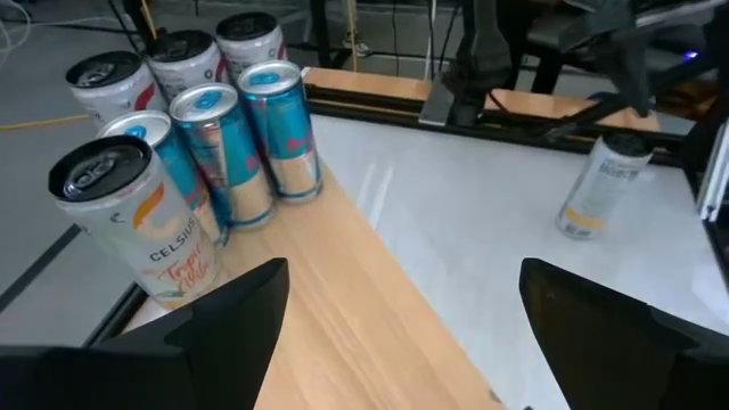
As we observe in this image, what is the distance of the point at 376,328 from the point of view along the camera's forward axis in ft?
0.99

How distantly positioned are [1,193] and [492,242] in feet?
7.93

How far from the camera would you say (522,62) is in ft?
2.82

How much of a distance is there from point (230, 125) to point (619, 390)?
281 mm

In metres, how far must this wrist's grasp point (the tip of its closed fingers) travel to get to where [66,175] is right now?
0.21

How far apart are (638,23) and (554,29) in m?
0.61

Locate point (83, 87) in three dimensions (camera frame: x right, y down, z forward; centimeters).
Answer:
(-20.9, -8.9, 26.8)

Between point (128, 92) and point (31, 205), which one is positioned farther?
point (31, 205)

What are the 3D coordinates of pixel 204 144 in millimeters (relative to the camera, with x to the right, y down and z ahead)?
(-126, -50, 283)

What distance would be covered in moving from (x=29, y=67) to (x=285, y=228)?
3.49m

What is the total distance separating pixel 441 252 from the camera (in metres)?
0.52

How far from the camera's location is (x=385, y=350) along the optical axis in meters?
0.29

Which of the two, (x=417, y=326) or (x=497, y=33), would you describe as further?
(x=497, y=33)

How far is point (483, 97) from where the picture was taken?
2.072 ft

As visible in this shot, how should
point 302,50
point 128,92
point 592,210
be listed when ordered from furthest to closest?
point 302,50 > point 592,210 > point 128,92

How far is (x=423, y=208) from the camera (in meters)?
0.57

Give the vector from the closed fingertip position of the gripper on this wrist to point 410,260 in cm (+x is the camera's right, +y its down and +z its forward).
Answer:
(4.9, 5.3, 40.3)

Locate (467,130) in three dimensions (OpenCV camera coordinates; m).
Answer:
(0.182, -0.142, 0.672)

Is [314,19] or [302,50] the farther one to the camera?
[302,50]

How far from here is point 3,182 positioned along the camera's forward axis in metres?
1.89

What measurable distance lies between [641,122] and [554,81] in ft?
0.81

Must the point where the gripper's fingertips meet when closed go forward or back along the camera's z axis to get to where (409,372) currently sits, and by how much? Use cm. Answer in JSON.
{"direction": "forward", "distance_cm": 16.7}

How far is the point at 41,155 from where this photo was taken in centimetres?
202.7

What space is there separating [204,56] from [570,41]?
1.028ft

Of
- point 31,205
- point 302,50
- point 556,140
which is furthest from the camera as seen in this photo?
point 302,50

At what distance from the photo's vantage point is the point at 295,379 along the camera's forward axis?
0.912 feet

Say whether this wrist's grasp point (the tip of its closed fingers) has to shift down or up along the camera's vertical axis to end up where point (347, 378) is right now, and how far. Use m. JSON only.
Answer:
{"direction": "down", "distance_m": 0.109}
